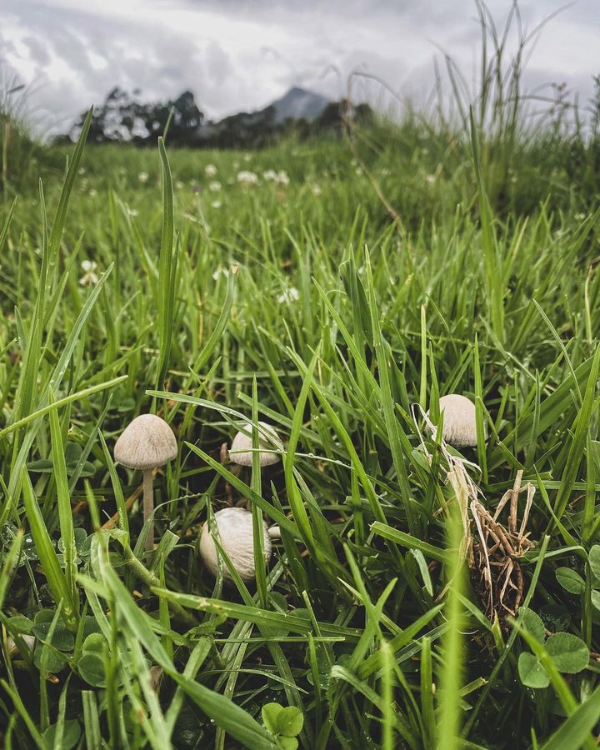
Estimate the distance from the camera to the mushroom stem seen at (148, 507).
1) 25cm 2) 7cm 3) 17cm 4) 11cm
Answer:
1
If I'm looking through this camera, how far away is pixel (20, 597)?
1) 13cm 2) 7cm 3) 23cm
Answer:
3
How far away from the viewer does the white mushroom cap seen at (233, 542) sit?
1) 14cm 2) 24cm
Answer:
2
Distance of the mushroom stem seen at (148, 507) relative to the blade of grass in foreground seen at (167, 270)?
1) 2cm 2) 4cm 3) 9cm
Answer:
3
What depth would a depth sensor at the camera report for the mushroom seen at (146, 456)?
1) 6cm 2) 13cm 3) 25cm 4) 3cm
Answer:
3
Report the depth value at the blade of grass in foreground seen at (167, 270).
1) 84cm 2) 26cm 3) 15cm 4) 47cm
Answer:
2
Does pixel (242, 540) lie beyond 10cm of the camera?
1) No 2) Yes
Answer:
2
